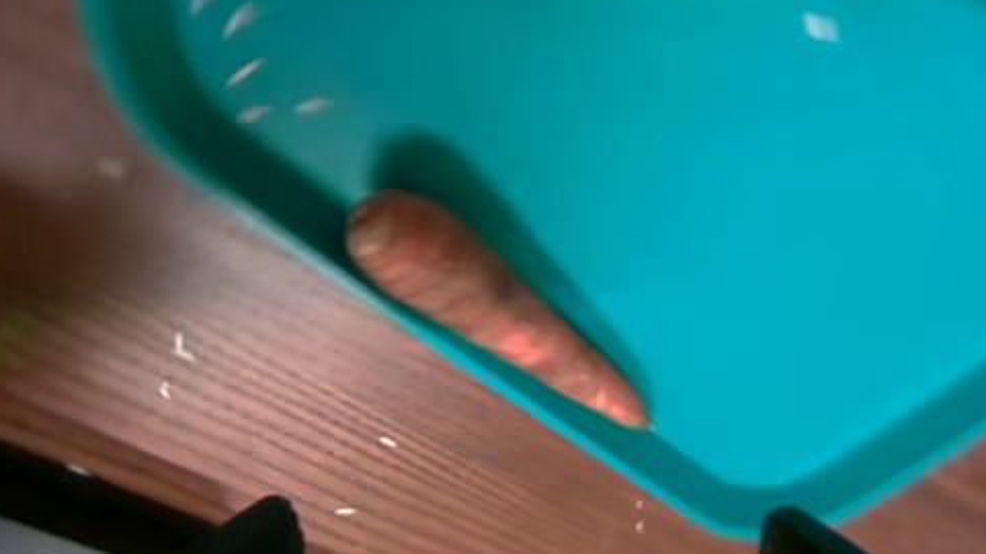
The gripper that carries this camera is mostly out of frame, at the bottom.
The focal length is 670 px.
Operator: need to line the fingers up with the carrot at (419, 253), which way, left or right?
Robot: left
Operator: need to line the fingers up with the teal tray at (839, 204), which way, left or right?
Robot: right
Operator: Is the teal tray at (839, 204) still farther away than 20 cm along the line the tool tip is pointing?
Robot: no
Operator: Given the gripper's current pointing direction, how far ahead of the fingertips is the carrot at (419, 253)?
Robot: 0.085 m
